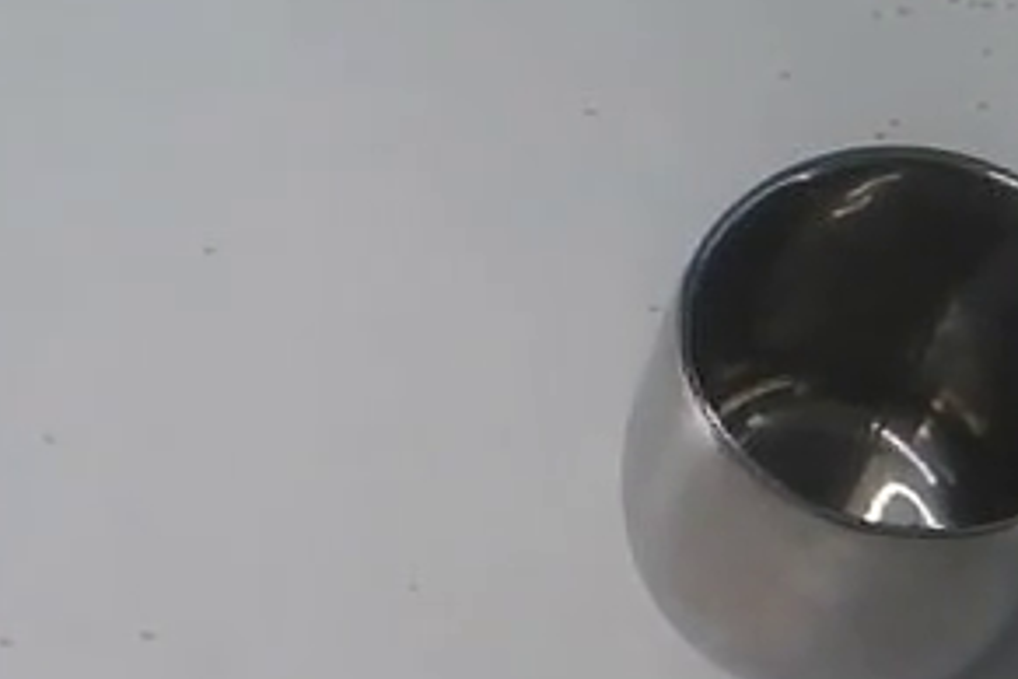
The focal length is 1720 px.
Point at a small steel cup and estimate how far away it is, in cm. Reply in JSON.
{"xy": [893, 386], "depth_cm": 30.6}
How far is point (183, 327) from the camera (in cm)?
34.5
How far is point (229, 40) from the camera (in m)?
0.377
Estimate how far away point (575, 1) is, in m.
0.379
